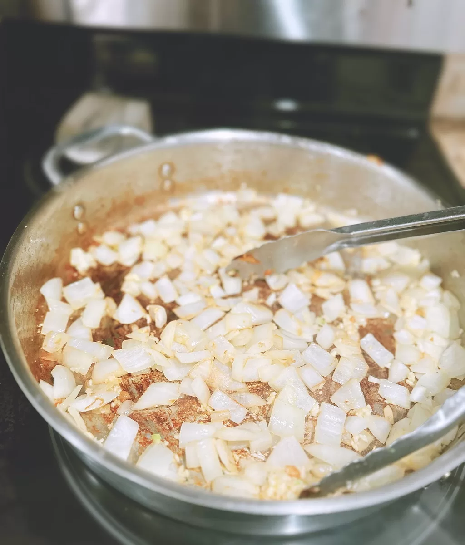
Query: Depth estimate for the pan handle at [86, 139], please. Tell me briefly.
Result: Its depth is about 0.532m.
Query: Estimate the physical length of the diced onion piece at [332, 454] from the picture. Tell me briefly.
Result: Best guess, 0.032m.
Query: how long is the translucent onion piece at [157, 395] actually, not in the image
Tell me briefly.
Result: I'd guess 0.030m.
Query: Find the true width of the diced onion piece at [332, 454]. Tell me briefly.
Result: That'd be about 0.011m.
Query: How much jaw opening does the translucent onion piece at [157, 395] require? Tell me briefly.
Result: Around 0.014m, I'd say.
Query: Calculate the distance from the pan handle at [86, 139] to the translucent onion piece at [157, 395]. Tell me briefly.
Result: roughly 0.210m
Query: From where this photo was taken, how far away is the translucent onion piece at [157, 395]? Tell me briefly.
Result: It's 0.428m away.
